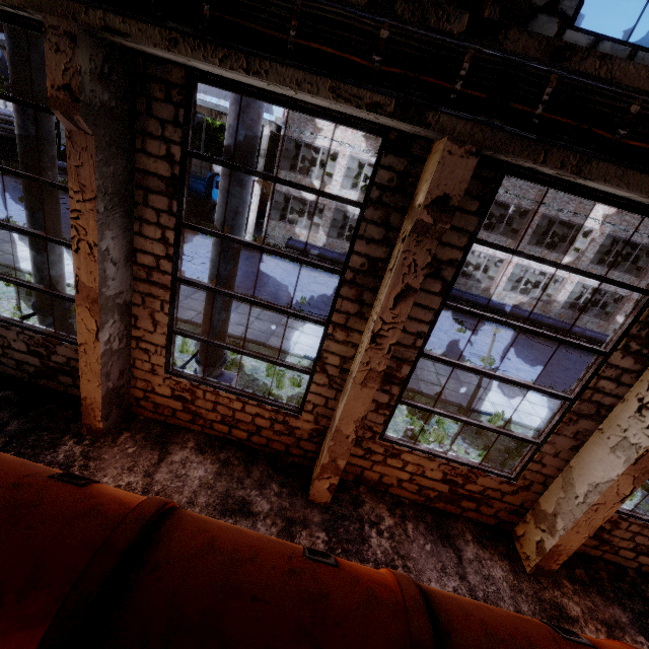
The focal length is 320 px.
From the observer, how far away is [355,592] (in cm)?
333

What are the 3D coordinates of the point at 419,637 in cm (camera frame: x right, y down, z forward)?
(89, 294, 305)

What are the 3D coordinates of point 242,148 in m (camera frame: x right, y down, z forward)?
(-1.42, -3.07, 5.66)

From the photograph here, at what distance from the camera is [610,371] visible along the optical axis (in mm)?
5336

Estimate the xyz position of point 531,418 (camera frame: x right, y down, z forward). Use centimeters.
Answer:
(800, 362, 1252)

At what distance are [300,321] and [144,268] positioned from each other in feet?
30.0

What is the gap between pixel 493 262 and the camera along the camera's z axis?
4719cm

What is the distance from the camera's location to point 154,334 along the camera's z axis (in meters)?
6.20

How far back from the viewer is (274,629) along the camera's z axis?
287cm

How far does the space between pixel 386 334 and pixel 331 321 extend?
122 centimetres

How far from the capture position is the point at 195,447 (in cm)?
661

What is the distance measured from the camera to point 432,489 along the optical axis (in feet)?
22.5

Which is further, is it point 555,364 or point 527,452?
point 555,364

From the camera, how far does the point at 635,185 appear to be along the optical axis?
11.4 ft

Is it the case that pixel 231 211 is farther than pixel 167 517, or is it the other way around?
pixel 231 211

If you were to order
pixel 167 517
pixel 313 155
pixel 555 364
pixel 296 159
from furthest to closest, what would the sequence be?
pixel 313 155, pixel 296 159, pixel 555 364, pixel 167 517

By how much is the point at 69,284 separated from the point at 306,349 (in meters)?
9.03

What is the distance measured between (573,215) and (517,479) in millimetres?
22305

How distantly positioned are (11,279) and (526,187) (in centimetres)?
2581

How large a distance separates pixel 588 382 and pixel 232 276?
268 inches

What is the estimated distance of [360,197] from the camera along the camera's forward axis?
900 inches

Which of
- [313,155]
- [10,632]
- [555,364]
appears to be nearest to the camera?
[10,632]

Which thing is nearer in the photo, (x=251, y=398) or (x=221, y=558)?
(x=221, y=558)
